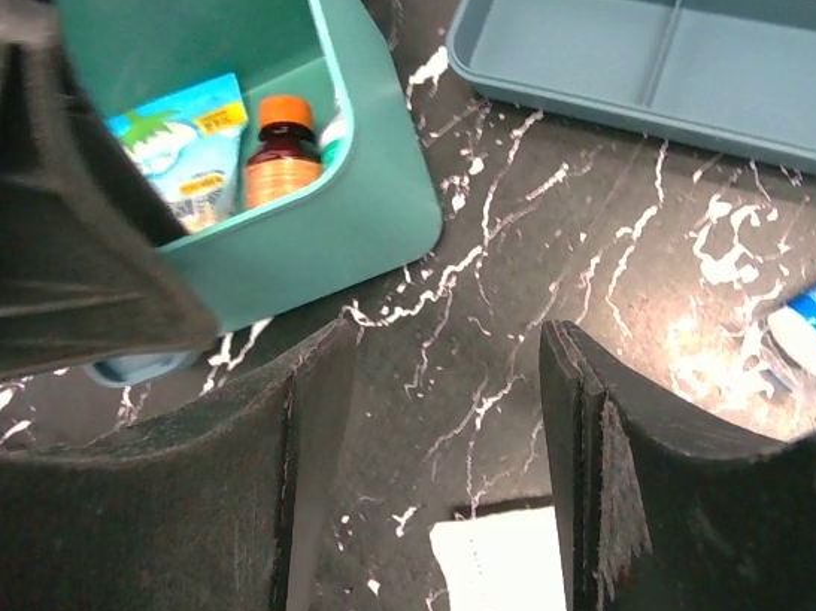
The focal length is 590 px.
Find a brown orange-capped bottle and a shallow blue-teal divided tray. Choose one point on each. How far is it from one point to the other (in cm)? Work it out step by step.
Brown orange-capped bottle: pixel (287, 163), depth ≈ 29.5 cm
Shallow blue-teal divided tray: pixel (751, 29), depth ≈ 29.5 cm
Offset in the image plane ≈ 24.4 cm
Depth offset = 29.5 - 29.5 = 0.0 cm
Straight-line distance = sqrt(offset in the image plane^2 + depth offset^2) = sqrt(24.4^2 + 0.0^2) = 24.4 cm
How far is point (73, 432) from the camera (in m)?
0.344
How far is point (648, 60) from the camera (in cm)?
30.4
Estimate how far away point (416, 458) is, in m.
0.292
